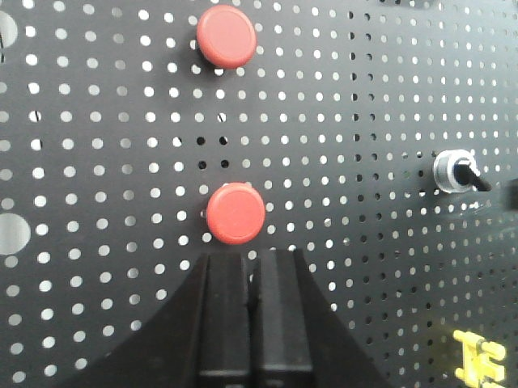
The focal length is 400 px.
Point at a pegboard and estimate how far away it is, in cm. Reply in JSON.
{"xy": [123, 131], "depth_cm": 23.9}
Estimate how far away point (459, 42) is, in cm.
35.1
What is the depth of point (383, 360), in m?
0.318
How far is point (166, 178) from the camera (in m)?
0.249
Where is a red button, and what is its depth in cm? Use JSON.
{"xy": [227, 40], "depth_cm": 23.6}
